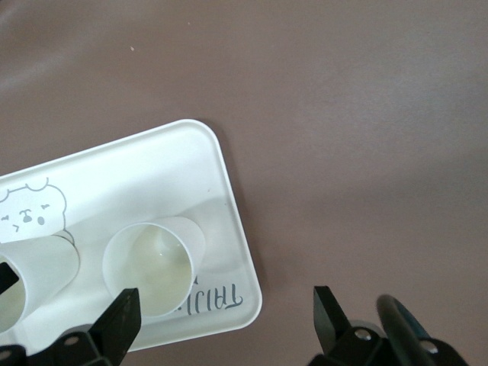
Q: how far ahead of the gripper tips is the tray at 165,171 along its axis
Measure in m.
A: 0.152 m.
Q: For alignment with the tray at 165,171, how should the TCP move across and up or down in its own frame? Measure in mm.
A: Left: 72 mm; up: 56 mm.
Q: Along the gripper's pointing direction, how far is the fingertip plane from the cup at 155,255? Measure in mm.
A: 149 mm.
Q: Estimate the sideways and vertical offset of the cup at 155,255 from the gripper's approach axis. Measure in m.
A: Left: 0.085 m; down: 0.034 m.
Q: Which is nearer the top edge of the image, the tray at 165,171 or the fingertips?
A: The tray at 165,171.
